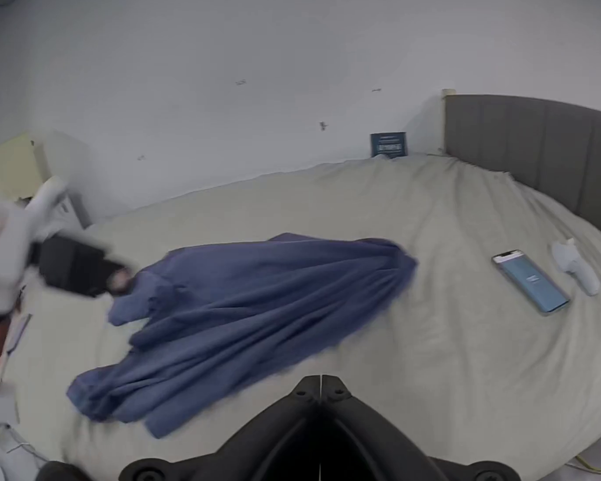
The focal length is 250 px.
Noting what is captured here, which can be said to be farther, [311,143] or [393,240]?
[311,143]

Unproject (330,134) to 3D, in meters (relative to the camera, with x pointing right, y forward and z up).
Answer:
(0.133, 1.123, 0.509)

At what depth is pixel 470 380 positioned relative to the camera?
0.188 metres

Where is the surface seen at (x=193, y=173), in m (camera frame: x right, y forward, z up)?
(-0.566, 1.223, 0.363)

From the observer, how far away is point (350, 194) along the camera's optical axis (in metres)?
0.668

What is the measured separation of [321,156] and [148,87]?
0.988m

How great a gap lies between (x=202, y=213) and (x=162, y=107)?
0.774 meters

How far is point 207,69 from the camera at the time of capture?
97.8 cm

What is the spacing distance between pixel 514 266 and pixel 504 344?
16.9cm

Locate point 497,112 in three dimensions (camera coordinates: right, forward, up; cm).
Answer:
(62.0, 57.5, 44.9)

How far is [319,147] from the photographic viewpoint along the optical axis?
45.43 inches

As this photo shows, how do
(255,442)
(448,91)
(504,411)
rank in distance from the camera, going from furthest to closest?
(448,91) > (504,411) > (255,442)

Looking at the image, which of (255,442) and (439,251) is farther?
(439,251)

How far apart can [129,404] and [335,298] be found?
30.9cm

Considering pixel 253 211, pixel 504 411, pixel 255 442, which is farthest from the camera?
pixel 253 211

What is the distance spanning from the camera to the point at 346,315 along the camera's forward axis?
29.5cm

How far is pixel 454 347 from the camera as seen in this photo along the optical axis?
0.229 meters

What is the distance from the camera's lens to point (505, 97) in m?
0.521

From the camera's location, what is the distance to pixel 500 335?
221mm

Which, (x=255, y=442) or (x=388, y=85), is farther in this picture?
(x=388, y=85)

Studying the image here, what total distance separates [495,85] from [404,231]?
4.120ft

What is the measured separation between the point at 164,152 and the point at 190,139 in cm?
17.1

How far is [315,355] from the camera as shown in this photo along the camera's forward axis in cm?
26.5
